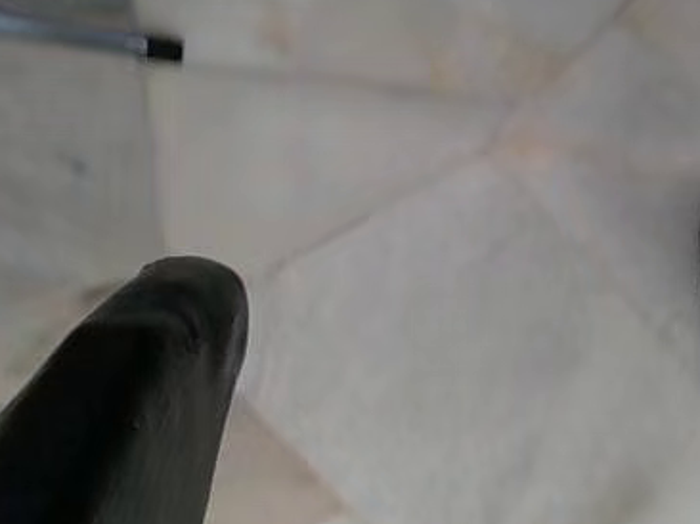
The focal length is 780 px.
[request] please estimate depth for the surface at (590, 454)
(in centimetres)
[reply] 63.5 cm.
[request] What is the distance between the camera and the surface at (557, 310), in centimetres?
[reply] 62.9 cm.
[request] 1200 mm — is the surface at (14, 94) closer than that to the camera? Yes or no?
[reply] Yes.
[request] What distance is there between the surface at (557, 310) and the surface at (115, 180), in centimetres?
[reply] 42.1 cm.
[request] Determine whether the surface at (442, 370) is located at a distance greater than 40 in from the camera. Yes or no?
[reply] No.
